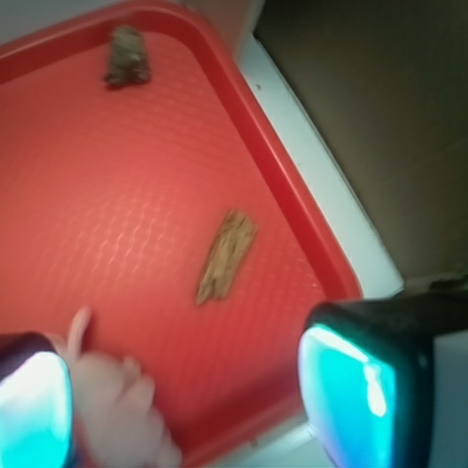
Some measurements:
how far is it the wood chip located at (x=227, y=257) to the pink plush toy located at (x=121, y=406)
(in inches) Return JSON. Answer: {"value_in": 4}
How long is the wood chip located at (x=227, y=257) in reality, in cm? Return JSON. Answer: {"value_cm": 7}
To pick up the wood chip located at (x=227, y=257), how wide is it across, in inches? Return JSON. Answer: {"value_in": 1}
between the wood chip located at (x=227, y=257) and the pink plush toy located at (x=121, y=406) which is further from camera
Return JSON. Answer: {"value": "wood chip"}
